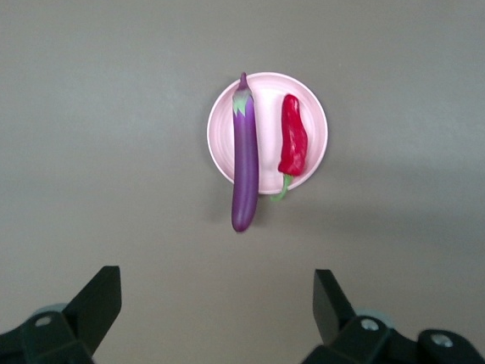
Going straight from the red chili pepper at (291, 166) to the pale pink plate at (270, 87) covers 0.137 metres.
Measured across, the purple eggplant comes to 0.036 metres.
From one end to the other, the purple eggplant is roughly 0.245 metres.
